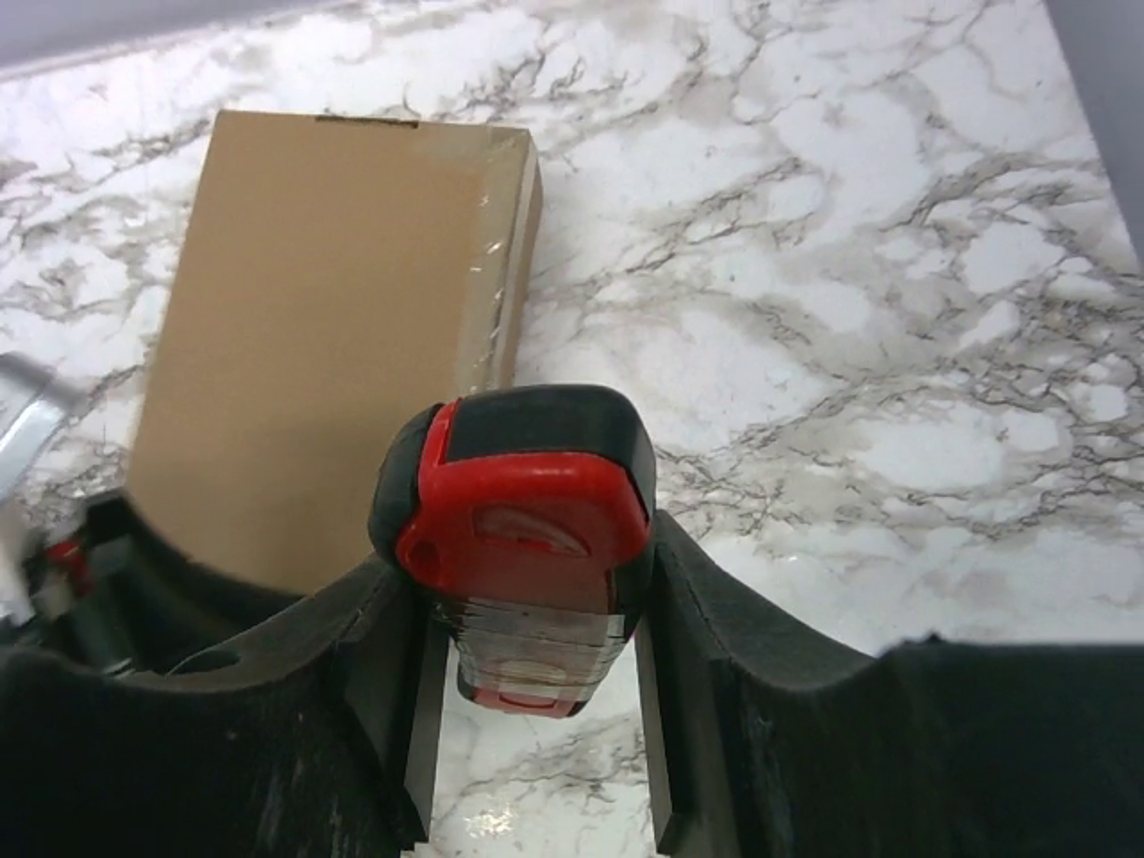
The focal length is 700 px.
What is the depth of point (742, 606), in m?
0.090
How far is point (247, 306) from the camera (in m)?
0.369
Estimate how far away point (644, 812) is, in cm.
36.6
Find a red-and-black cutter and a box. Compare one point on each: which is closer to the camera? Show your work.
Red-and-black cutter: pixel (513, 501), depth ≈ 8.2 cm
Box: pixel (347, 295), depth ≈ 36.5 cm
Comparison: 8.2 < 36.5
Answer: red-and-black cutter
